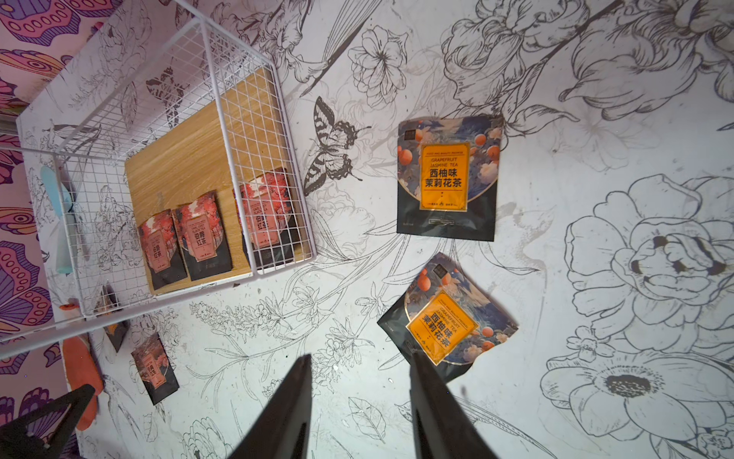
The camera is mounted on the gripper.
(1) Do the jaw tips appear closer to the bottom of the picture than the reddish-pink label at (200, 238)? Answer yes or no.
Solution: yes
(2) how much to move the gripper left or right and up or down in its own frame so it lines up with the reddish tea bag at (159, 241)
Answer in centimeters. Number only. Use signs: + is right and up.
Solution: -27.7, -8.8
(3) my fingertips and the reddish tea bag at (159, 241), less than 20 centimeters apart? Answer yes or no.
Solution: no
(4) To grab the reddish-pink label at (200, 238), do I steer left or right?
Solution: left
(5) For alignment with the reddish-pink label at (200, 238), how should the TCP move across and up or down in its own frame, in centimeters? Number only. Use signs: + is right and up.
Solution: -20.0, -6.7
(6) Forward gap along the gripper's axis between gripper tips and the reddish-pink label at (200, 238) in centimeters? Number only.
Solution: 21.3
